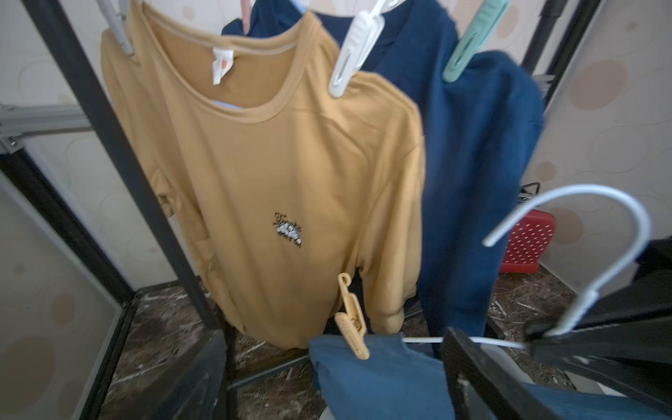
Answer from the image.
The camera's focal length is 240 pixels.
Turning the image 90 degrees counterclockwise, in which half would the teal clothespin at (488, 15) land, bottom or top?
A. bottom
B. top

B. top

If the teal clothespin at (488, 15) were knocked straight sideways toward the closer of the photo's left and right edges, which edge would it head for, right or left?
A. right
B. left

A. right

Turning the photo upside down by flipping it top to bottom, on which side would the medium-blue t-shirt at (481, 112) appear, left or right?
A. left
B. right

B. right

